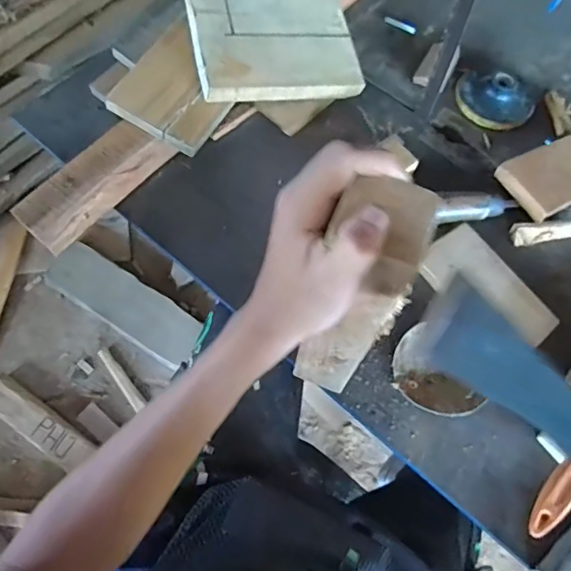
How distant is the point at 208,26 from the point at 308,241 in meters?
0.374

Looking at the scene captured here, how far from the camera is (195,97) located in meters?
0.532

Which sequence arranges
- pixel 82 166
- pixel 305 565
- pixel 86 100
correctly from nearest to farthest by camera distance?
pixel 305 565 → pixel 82 166 → pixel 86 100

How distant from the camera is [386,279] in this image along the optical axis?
25.2 cm

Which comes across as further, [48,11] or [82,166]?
[48,11]

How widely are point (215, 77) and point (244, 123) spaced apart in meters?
0.066

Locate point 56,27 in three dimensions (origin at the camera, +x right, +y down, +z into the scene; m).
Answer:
(-0.576, -0.649, 1.273)

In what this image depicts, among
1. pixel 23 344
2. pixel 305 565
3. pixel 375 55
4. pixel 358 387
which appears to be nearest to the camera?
pixel 305 565

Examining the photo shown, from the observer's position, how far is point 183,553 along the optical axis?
37.4 cm

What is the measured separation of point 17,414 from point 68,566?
100.6 cm

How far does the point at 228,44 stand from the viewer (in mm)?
523

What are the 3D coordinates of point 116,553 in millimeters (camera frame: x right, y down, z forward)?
(-98, 156, 296)

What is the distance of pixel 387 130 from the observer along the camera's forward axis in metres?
0.583

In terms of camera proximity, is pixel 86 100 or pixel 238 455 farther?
pixel 86 100

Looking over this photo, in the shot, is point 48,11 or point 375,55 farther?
point 48,11

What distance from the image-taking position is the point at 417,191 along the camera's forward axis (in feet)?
0.833

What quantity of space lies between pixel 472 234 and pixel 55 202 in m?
0.414

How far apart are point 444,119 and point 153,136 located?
33.2 centimetres

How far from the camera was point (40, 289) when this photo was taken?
1272 mm

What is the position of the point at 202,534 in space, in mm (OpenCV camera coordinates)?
(-63, 188, 383)

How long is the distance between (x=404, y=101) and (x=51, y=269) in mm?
1012

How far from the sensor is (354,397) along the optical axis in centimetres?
46.0

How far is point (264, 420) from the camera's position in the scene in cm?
48.4
